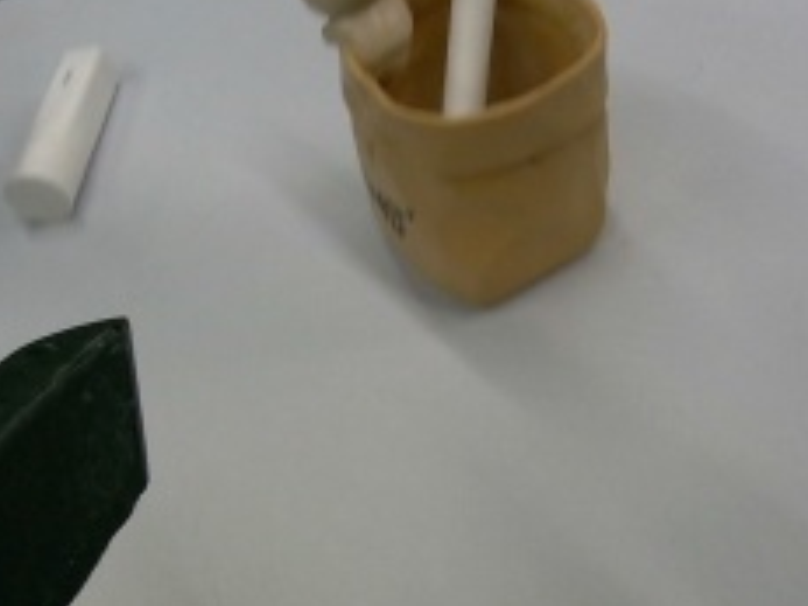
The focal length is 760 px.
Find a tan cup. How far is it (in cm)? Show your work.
Location: (484, 180)
Opposite edges: (356, 133), (604, 125)
Span in pixels = √((604 − 356)² + (133 − 125)²) = 248 px
Physical span ≈ 6.7 cm
Distance = focal length × physical span / span in pixels = 760 × 6.7 / 248 = 20.5 cm
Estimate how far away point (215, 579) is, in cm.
20.0
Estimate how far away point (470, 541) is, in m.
0.196
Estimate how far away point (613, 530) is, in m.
0.192
